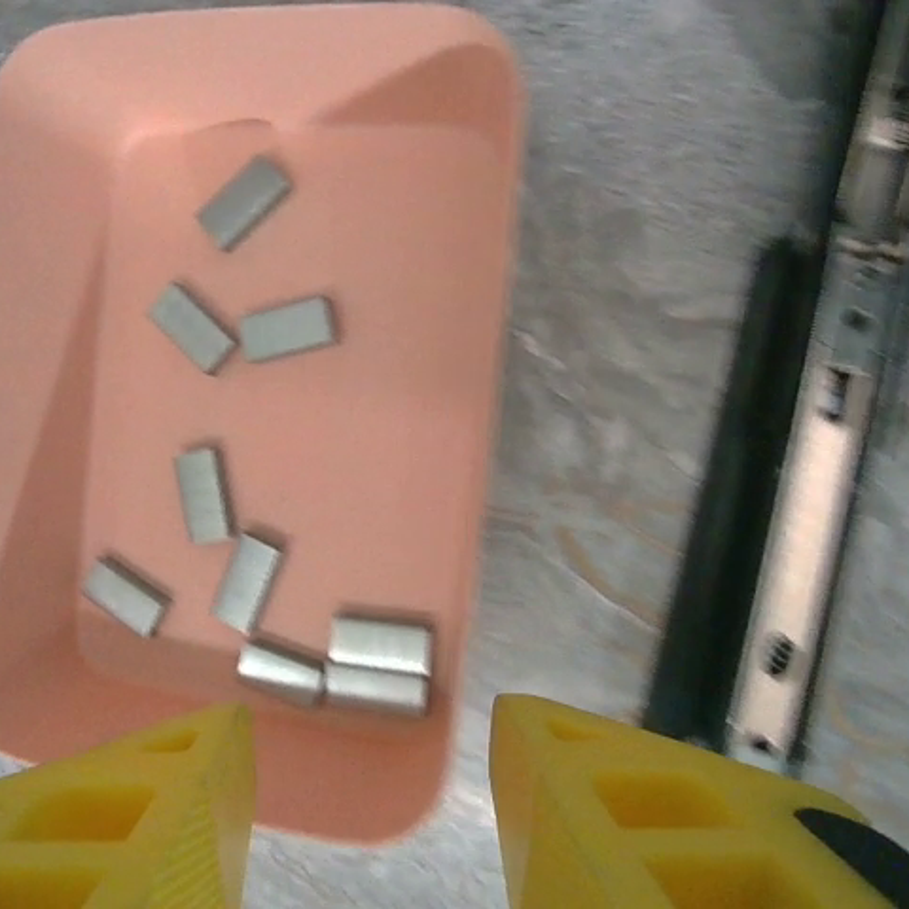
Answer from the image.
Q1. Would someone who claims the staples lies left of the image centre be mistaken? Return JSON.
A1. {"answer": "no"}

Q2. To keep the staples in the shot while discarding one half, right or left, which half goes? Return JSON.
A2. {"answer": "right"}

